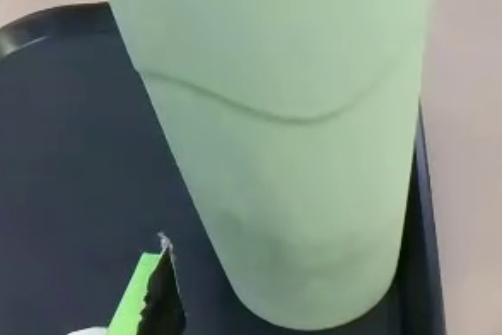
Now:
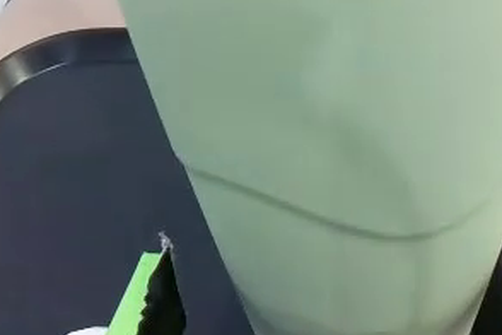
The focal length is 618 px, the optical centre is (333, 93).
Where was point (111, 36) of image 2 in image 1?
[90, 11]
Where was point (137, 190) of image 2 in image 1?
[111, 137]
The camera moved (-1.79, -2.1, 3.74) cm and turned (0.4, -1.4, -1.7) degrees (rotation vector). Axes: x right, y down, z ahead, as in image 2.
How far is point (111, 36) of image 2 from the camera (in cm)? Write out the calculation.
Same point in image 1: (90, 11)
Lens distortion: too large to triangulate
Depth ≈ 32.6 cm
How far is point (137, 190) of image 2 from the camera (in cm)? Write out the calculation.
Same point in image 1: (111, 137)
Lens distortion: too large to triangulate
Depth ≈ 25.1 cm
